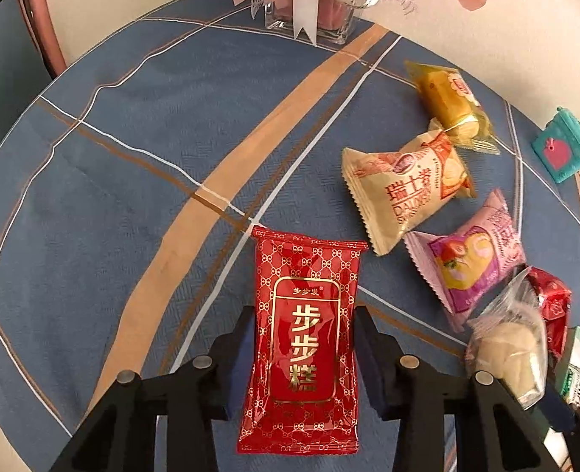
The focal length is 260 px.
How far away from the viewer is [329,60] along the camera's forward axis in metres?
0.229

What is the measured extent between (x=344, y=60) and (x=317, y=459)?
34.3cm

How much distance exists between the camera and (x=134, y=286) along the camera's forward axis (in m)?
0.134

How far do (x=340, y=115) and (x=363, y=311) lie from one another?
15.9 centimetres

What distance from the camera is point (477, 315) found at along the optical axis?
0.141 metres

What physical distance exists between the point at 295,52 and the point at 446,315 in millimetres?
280

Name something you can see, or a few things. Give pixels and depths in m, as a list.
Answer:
- blue striped tablecloth [113, 210]: 0.150 m

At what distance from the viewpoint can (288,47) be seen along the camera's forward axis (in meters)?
0.236

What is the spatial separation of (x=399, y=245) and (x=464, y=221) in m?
0.068

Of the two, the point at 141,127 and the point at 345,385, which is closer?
the point at 345,385

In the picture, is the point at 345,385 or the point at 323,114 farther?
the point at 323,114

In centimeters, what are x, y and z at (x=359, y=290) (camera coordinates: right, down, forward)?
(4.0, 3.2, 14.4)

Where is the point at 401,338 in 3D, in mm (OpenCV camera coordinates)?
(65, 60, 135)

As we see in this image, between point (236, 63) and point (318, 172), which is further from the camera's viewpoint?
point (236, 63)

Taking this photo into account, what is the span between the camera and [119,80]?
20.7 centimetres

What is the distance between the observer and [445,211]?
0.554 ft

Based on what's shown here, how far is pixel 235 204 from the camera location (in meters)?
0.158

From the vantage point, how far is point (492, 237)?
12.3 centimetres
